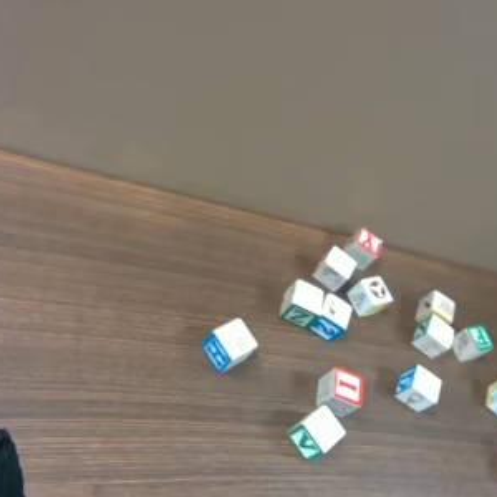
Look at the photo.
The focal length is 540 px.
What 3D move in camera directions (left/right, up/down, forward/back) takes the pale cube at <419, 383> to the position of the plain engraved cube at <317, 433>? Left: 4.1 in, then down: 0.9 in, then back: 3.3 in.
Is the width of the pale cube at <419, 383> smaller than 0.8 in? No.
